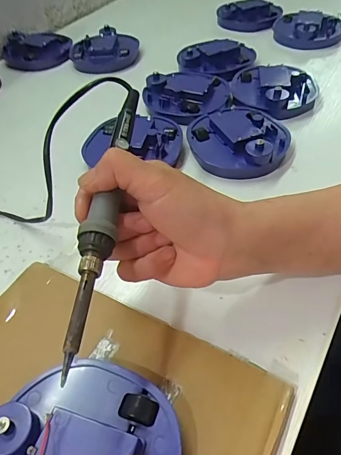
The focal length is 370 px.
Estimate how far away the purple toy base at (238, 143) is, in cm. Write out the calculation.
Edges: (186, 140), (291, 140)
Physical size across the line of sight ≈ 11.4 cm
Size in the image = 291 - 186 = 105 px
Distance = focal length × physical size / size in the image = 370 × 11.4 / 105 = 40.2 cm
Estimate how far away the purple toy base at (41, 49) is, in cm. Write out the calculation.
Edges: (2, 50), (69, 53)
Physical size across the line of sight ≈ 10.8 cm
Size in the image = √((69 - 2)² + (53 - 50)²) = 67 px
Distance = focal length × physical size / size in the image = 370 × 10.8 / 67 = 59.6 cm
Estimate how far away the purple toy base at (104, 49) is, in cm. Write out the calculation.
Edges: (70, 50), (139, 50)
Physical size across the line of sight ≈ 10.7 cm
Size in the image = 139 - 70 = 69 px
Distance = focal length × physical size / size in the image = 370 × 10.7 / 69 = 57.4 cm
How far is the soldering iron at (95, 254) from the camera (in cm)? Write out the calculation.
Edges: (119, 112), (65, 381)
Physical size across the line of sight ≈ 17.2 cm
Size in the image = √((119 - 65)² + (381 - 112)²) = 274 px
Distance = focal length × physical size / size in the image = 370 × 17.2 / 274 = 23.2 cm
